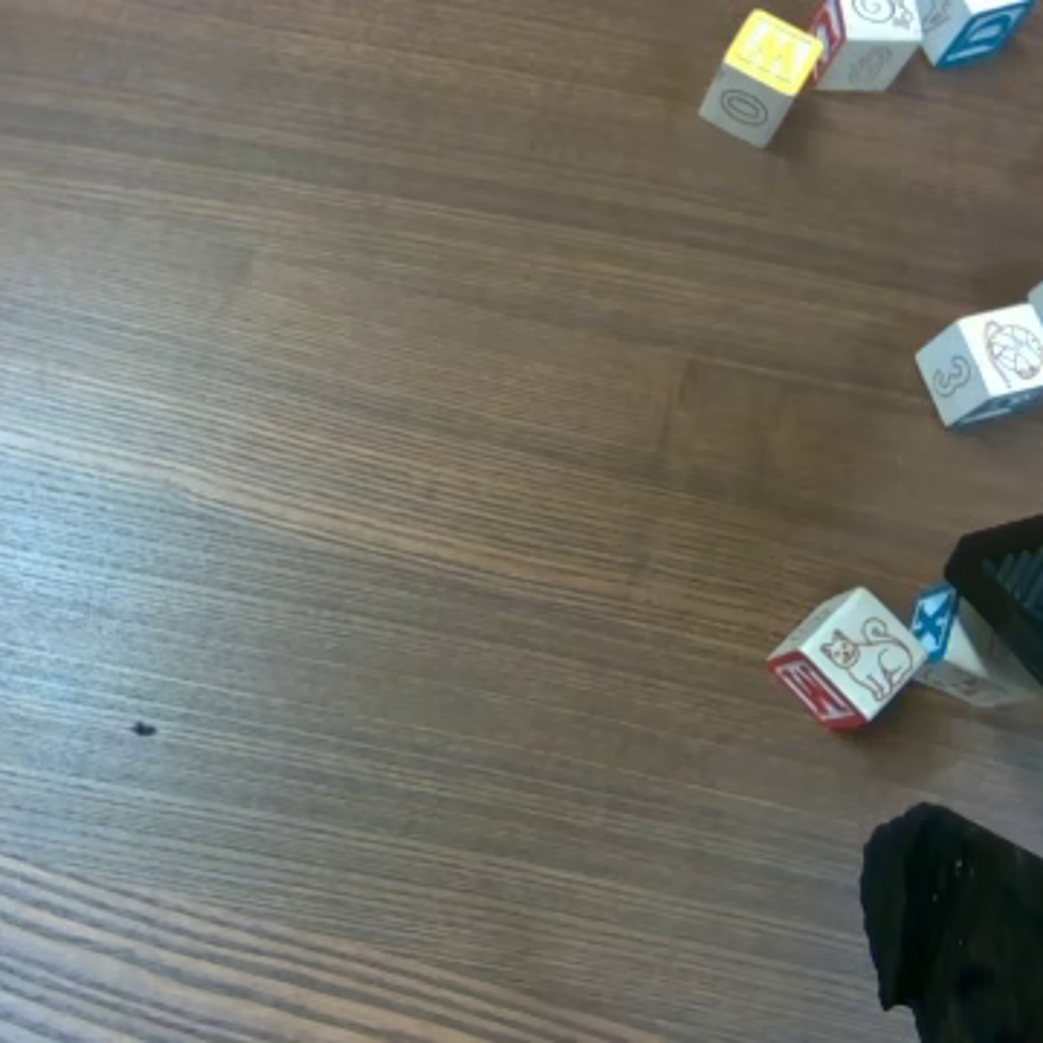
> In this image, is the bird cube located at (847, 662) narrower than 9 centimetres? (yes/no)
Yes
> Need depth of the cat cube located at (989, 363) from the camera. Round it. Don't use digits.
Thirty-two centimetres
